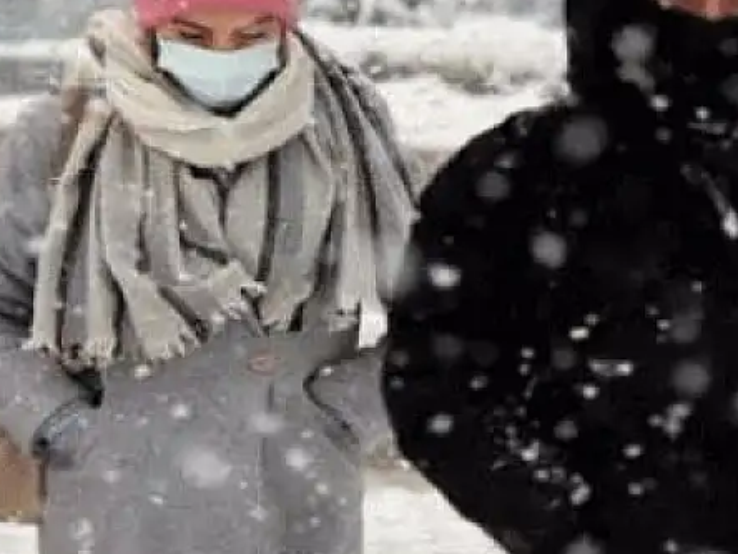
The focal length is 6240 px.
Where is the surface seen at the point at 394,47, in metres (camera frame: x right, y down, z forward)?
(0.15, -1.32, 35.85)

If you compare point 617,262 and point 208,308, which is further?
point 208,308

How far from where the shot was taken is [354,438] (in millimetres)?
8501

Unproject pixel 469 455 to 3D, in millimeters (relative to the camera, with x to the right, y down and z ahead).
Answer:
(114, 201, 7061)

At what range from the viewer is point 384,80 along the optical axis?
116 ft

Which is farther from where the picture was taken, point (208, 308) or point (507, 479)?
point (208, 308)

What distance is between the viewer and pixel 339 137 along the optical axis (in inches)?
337

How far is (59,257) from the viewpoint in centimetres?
842

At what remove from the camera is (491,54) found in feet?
117

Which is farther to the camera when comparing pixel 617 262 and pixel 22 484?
pixel 22 484

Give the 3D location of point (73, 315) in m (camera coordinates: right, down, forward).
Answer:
(-0.40, 0.05, 8.47)

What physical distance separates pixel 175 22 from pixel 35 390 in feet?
1.76

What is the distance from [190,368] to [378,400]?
0.26 m

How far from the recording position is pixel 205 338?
8.37 m

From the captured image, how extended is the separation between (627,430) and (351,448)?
1659mm

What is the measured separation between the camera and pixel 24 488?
8.67m

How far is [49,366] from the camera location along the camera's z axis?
8464mm

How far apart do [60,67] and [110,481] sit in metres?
1.15

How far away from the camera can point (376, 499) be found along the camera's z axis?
62.3 ft

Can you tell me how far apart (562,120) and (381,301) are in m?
1.21

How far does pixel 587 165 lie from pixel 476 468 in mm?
368
